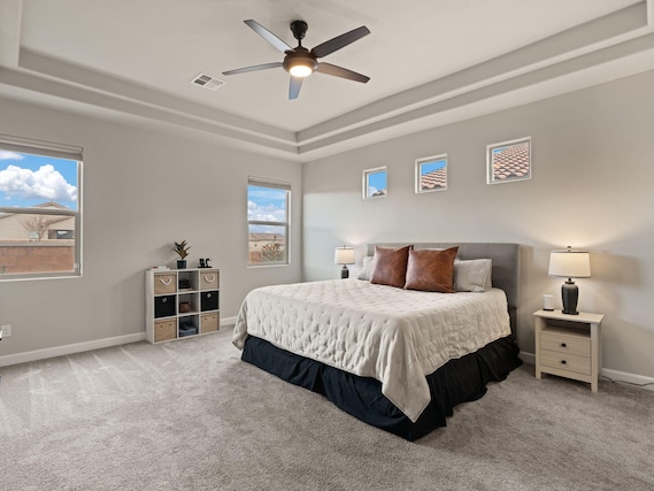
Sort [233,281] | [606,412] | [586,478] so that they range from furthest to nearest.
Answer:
[233,281] > [606,412] > [586,478]

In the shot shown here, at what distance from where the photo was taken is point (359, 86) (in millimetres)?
3826

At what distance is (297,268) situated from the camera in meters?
6.14

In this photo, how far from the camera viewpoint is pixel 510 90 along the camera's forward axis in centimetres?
334

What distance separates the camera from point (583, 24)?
9.09 feet

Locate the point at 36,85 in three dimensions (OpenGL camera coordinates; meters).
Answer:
(-2.72, 1.50, -3.24)

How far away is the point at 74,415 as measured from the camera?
246 cm

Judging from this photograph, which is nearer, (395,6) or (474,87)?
(395,6)

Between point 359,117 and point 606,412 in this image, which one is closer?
point 606,412

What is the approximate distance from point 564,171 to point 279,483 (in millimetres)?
3565

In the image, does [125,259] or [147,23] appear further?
[125,259]

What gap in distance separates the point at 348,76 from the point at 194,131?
8.12ft

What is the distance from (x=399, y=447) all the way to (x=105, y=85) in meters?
4.17

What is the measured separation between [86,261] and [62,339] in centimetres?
87

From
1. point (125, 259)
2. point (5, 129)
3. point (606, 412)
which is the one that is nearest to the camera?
point (606, 412)

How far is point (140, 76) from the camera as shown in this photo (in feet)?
11.7

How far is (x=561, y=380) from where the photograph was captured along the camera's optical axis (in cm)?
310

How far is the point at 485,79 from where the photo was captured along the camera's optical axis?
3.34m

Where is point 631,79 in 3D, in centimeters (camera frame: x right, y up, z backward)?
(263, 143, -302)

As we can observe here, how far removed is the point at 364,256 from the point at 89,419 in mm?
3613

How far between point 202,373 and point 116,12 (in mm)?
3022

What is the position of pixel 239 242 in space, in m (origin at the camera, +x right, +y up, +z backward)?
(-1.34, 0.05, -5.33)

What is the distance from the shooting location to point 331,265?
18.8ft
